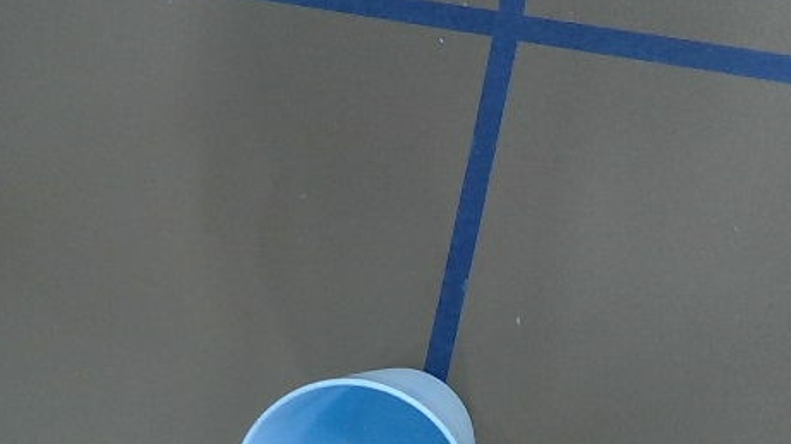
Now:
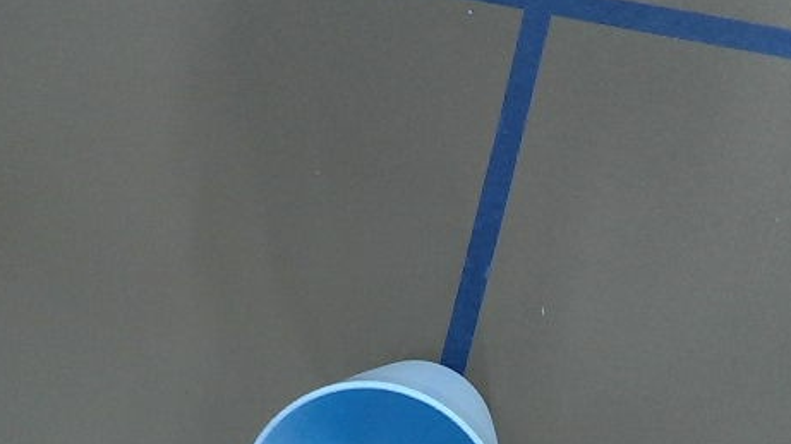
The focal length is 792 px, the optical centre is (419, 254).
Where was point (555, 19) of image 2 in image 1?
[521, 45]
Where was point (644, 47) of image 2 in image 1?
[606, 68]
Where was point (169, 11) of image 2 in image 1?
[160, 46]
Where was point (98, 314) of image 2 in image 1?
[104, 333]
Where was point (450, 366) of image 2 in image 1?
[432, 373]
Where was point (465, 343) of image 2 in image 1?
[447, 352]
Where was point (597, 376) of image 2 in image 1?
[571, 380]
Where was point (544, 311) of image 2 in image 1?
[520, 320]
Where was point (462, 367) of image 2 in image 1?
[444, 375]
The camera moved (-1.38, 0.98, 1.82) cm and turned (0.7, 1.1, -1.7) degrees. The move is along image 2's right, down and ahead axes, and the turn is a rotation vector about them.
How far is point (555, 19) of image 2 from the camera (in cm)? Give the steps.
Match in image 1: (521, 45)
Lens distortion: small
Corrected for the turn = (521, 45) rotated by (-0.7, -1.1, 1.7) degrees = (511, 59)
Disparity in x = 511 − 555 = -44 px
Pixels from centre = 511 − 419 = 92 px
Depth = (focal length × move right − pixels from centre × move ahead) ÷ disparity = (792 × (-1.38) − 92 × 1.82) ÷ (-44) = (-1092.96 − 167.44) ÷ (-44) = -1260.4 ÷ (-44) = 28.6 cm
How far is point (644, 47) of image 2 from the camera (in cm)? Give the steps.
Match in image 1: (606, 68)
Lens distortion: small
Corrected for the turn = (606, 68) rotated by (-0.7, -1.1, 1.7) degrees = (595, 84)
Disparity in x = 595 − 644 = -49 px
Pixels from centre = 595 − 419 = 176 px
Depth = (focal length × move right − pixels from centre × move ahead) ÷ disparity = (792 × (-1.38) − 176 × 1.82) ÷ (-49) = (-1092.96 − 320.32) ÷ (-49) = -1413.28 ÷ (-49) = 28.8 cm
